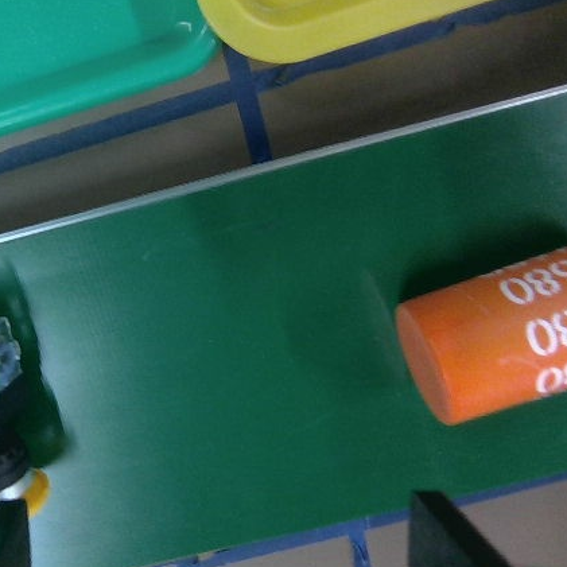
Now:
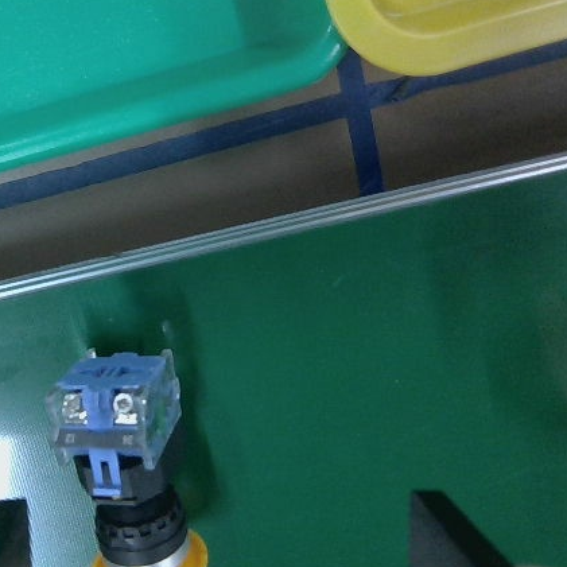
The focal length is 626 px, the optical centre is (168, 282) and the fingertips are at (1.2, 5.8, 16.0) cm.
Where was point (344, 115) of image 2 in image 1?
[234, 99]
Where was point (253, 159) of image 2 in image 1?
[156, 141]
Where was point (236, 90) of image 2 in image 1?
[127, 81]
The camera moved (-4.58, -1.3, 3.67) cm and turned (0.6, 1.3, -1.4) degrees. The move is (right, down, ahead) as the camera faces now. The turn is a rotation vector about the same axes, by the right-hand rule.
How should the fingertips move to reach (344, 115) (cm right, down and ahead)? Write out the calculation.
Match in image 1: (234, 99)
Lens distortion: small
Corrected for the turn = (234, 99) rotated by (-0.6, -1.3, 1.4) degrees = (224, 108)
Shift in x = 224 - 344 = -120 px
Pixels from centre = 224 - 168 = 56 px
Depth = (focal length * move right - pixels from centre * move ahead) / shift = (626 * (-4.58) - 56 * 3.67) / (-120) = (-2867.08 - 205.52) / (-120) = -3072.6 / (-120) = 25.6 cm
Right of the camera = (x - centre x) * depth / focal length = (344 - 168) * 25.6 / 626 = 7.2 cm
Down from the camera = (y - centre y) * depth / focal length = (115 - 282) * 25.6 / 626 = -6.8 cm
Offset = (right, down, depth) - fingertips = (7.2, -6.8, 25.6) - (1.2, 5.8, 16.0) = (6.0, -12.6, 9.6) cm
Would closing now pinch that exact spot? no
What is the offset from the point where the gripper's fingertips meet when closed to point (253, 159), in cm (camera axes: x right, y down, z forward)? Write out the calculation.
Match in image 1: (156, 141)
Lens distortion: small
Corrected for the turn = (156, 141) rotated by (-0.6, -1.3, 1.4) degrees = (145, 147)
Shift in x = 145 - 253 = -108 px
Pixels from centre = 145 - 168 = -23 px
Depth = (focal length * move right - pixels from centre * move ahead) / shift = (626 * (-4.58) - (-23) * 3.67) / (-108) = (-2867.08 - (-84.41)) / (-108) = -2782.67 / (-108) = 25.8 cm
Right of the camera = (x - centre x) * depth / focal length = (253 - 168) * 25.8 / 626 = 3.5 cm
Down from the camera = (y - centre y) * depth / focal length = (159 - 282) * 25.8 / 626 = -5.1 cm
Offset = (right, down, depth) - fingertips = (3.5, -5.1, 25.8) - (1.2, 5.8, 16.0) = (2.3, -10.9, 9.8) cm
Would closing now pinch that exact spot? no
